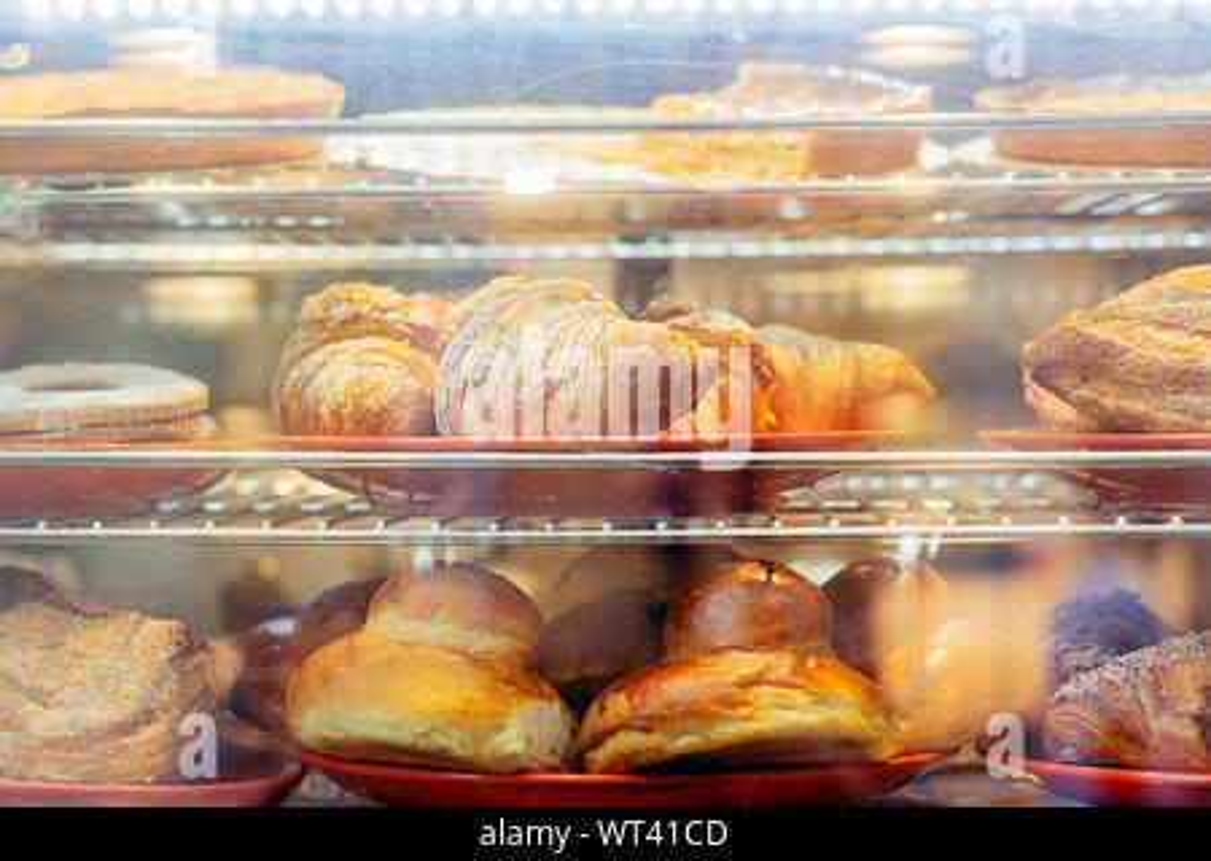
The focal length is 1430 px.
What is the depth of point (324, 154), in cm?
68.9
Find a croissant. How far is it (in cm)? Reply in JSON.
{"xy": [803, 372], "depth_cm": 67.3}
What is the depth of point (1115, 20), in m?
0.643
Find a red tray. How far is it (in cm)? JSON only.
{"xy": [625, 784], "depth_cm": 57.7}
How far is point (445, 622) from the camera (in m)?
0.622
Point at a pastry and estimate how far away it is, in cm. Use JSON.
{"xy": [741, 687], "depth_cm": 57.0}
